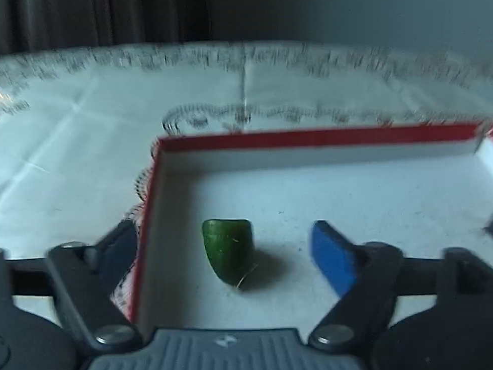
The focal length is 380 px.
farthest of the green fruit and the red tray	the red tray
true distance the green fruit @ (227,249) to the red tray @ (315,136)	14.2cm
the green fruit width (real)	2.7cm
